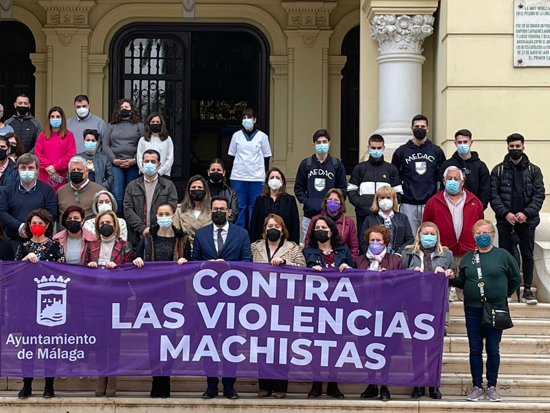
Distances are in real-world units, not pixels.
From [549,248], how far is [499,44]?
2818mm

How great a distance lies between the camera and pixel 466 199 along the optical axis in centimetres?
1220

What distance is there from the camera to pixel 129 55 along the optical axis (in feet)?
64.2

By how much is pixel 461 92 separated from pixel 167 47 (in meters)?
7.15

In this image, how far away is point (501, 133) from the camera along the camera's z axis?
1400 cm

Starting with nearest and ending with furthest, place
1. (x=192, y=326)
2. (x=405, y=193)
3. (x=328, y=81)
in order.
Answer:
(x=192, y=326)
(x=405, y=193)
(x=328, y=81)

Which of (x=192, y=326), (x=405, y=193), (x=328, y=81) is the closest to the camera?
(x=192, y=326)

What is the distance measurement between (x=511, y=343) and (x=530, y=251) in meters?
1.33

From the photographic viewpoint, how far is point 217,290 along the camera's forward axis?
1075cm

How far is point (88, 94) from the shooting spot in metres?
19.1

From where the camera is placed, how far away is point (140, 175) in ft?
44.3

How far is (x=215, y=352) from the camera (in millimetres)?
10665

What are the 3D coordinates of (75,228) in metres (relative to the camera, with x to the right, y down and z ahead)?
(-2.04, 0.23, 11.02)

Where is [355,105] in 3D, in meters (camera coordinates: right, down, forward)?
(1.44, -1.80, 19.38)

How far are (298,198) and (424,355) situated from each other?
9.96 feet

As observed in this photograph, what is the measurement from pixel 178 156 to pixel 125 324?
8802 mm

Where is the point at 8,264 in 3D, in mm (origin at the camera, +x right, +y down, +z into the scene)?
(-2644, 573, 10674)

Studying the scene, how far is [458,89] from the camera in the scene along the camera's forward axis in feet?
46.1

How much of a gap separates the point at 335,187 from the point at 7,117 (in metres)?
8.90

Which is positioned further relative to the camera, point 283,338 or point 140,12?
point 140,12

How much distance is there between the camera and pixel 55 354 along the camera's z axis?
10.7 m

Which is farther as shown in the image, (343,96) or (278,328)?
(343,96)

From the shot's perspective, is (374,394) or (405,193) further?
(405,193)
